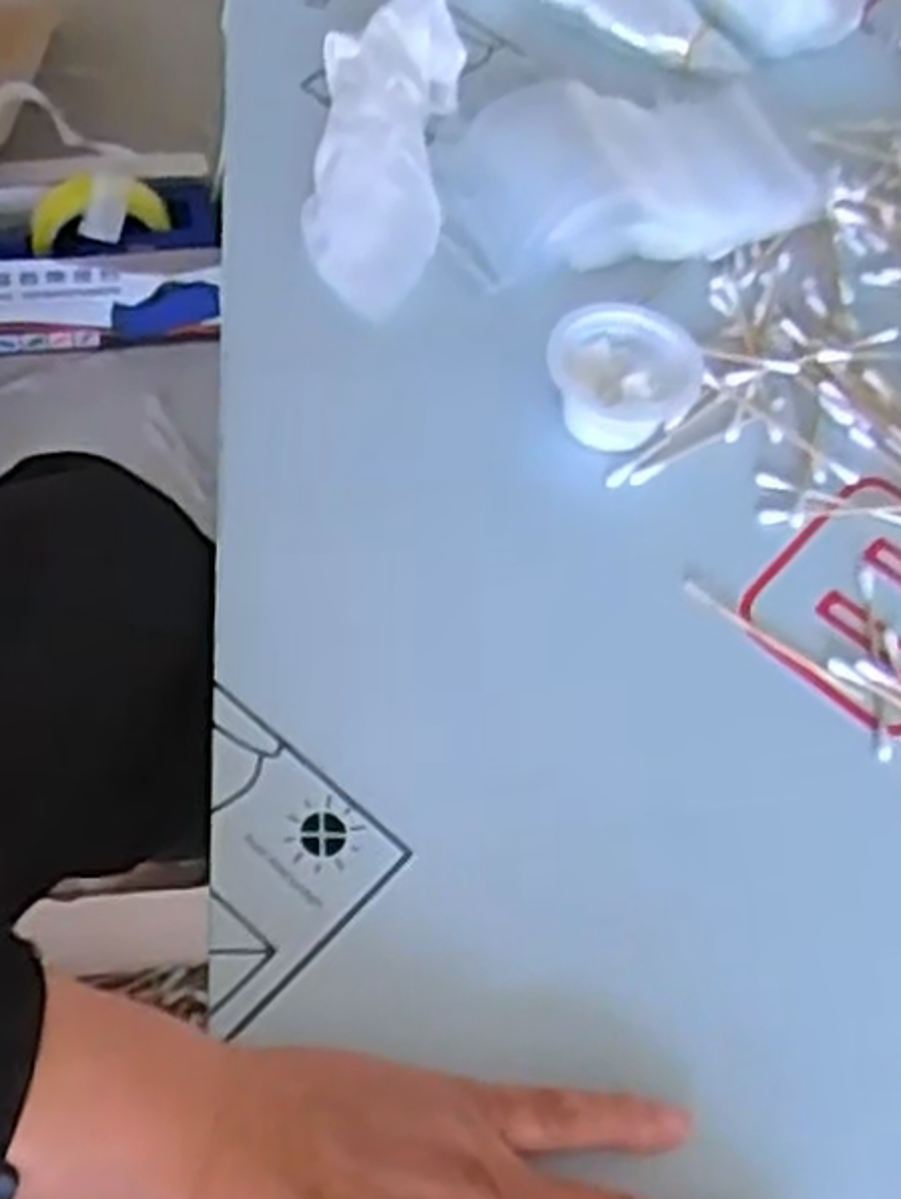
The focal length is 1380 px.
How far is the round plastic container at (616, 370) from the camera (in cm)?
49.6
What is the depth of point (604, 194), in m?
0.530
